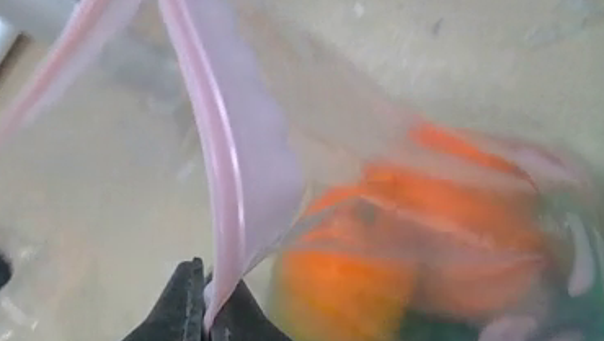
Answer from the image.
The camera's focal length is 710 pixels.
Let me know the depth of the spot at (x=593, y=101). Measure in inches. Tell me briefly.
The spot at (x=593, y=101) is at a depth of 16.2 in.
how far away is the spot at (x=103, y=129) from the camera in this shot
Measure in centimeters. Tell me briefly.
The camera sees the spot at (x=103, y=129) at a depth of 51.5 cm.
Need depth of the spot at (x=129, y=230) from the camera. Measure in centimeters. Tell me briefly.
Relative to the camera, the spot at (x=129, y=230) sits at a depth of 49.6 cm.
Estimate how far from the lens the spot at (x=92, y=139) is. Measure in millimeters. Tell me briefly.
The camera is separated from the spot at (x=92, y=139) by 515 mm.
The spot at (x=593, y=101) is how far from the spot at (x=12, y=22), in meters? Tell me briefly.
The estimated distance from the spot at (x=593, y=101) to the spot at (x=12, y=22) is 0.311 m.
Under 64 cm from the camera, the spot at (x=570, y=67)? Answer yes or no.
Yes
